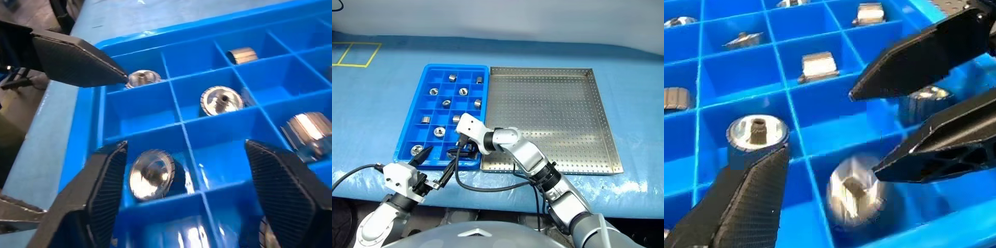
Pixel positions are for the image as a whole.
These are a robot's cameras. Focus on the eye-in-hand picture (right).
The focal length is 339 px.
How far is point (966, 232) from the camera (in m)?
0.120
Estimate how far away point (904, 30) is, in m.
0.262
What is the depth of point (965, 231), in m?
0.121
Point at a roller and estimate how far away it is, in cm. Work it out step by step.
Position in the image: (855, 198)
Edges: (844, 159), (866, 224)
Apparent size = √((866 − 844)² + (224 − 159)²) = 69 px
True size ≈ 3.4 cm
Depth = focal length × true size ÷ apparent size = 339 × 3.4 ÷ 69 = 16.7 cm
